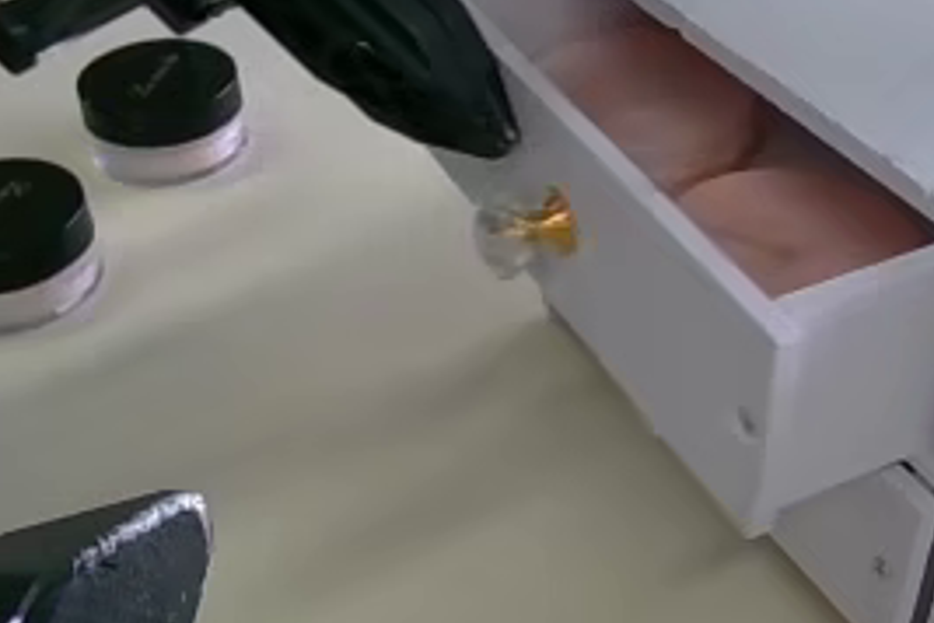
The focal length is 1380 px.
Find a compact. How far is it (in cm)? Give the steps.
Position in the image: (166, 110)
Edges: (88, 126), (239, 96)
Apparent span = √((239 − 88)² + (126 − 96)²) = 154 px
Real span ≈ 5.0 cm
Distance = focal length × real span ÷ apparent span = 1380 × 5.0 ÷ 154 = 44.8 cm
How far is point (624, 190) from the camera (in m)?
0.257
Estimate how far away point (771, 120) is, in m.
0.305
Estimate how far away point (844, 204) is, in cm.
27.1
